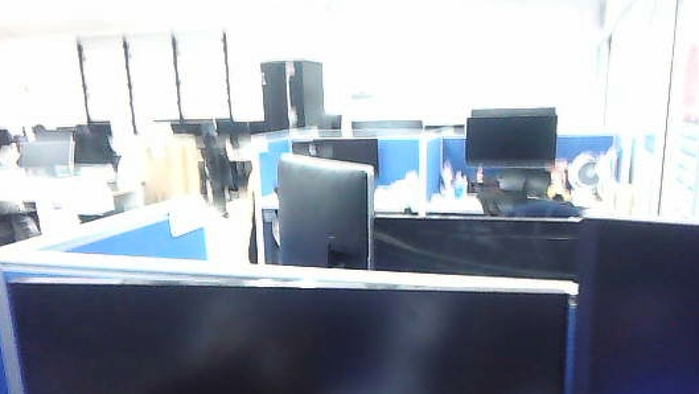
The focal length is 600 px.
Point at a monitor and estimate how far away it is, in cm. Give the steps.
Position in the image: (509, 136)
Edges: (467, 138), (555, 138)
Apparent size = 555 - 467 = 88 px
Physical size: about 51.4 cm
Distance from the camera = focal length * physical size / apparent size = 600 * 51.4 / 88 = 350.5 cm
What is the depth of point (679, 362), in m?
0.535
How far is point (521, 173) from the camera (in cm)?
364.9
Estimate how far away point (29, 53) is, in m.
5.298
